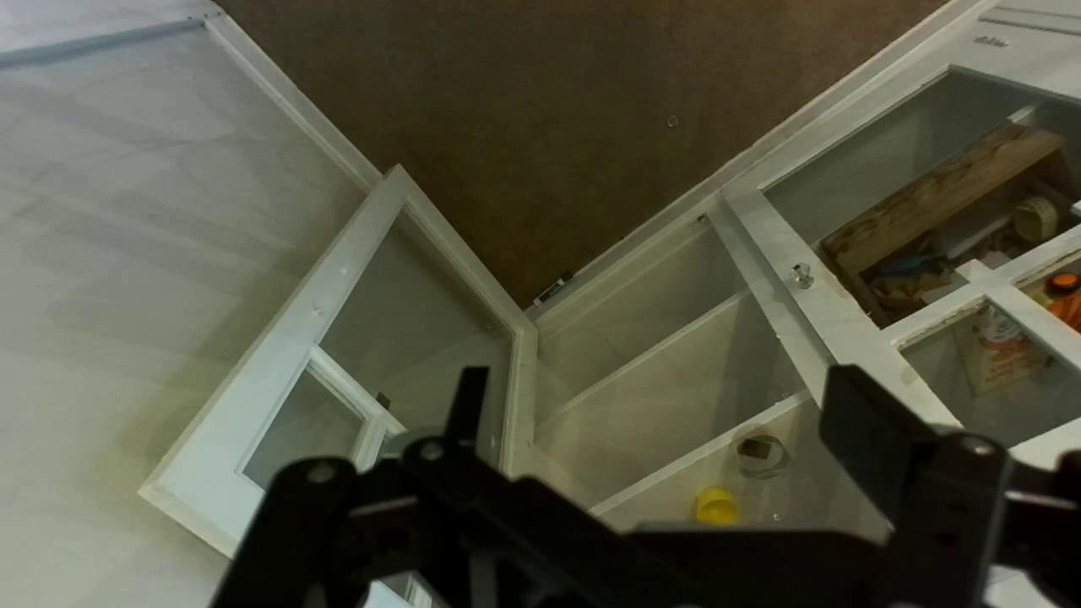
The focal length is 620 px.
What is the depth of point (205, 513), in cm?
50.2
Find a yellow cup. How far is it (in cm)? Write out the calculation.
Position in the image: (715, 506)
Opposite edges: (695, 504), (738, 507)
Size in the image = √((738 − 695)² + (507 − 504)²) = 43 px
Real size ≈ 5.8 cm
Distance from the camera = focal length × real size ÷ size in the image = 620 × 5.8 ÷ 43 = 83.6 cm
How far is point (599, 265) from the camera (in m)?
1.434
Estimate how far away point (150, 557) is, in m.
0.497
